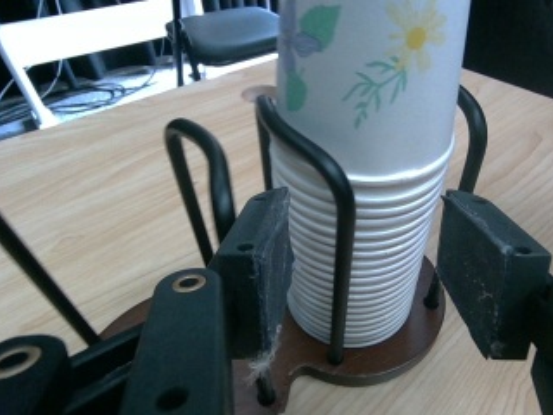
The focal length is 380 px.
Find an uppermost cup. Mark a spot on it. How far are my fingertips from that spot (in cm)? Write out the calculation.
Where the fingertips would meet: pixel (363, 233), depth ≈ 11.4 cm
Uppermost cup: pixel (370, 52), depth ≈ 10.5 cm
Ahead = object depth - fingertip depth = 10.5 - 11.4 = -0.9 cm
Right of the fingertips ≈ 0.1 cm
Down from the fingertips ≈ -5.1 cm
Straight-line distance = √(ahead² + right² + down²) = √((-0.9)² + 0.1² + (-5.1)²) = 5.2 cm
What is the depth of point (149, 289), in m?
0.235
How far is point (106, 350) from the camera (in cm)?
6.3
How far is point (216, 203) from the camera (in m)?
0.090
